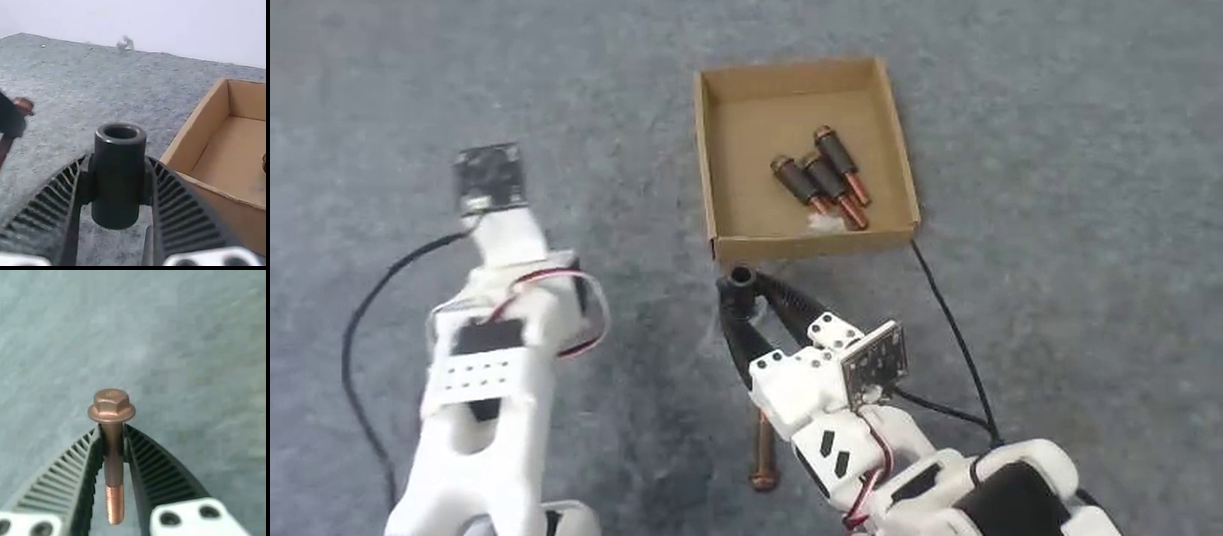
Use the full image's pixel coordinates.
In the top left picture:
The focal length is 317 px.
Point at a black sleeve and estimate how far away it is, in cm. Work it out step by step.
Pixel: (118, 157)
Opposite edges: (114, 229), (120, 123)
Size in pixels = √((120 - 114)² + (229 - 123)²) = 106 px
Real size ≈ 3.9 cm
Depth = focal length · real size / size in pixels = 317 · 3.9 / 106 = 11.7 cm
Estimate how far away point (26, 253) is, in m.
0.074
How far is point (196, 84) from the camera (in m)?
0.401
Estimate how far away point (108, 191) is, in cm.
11.3
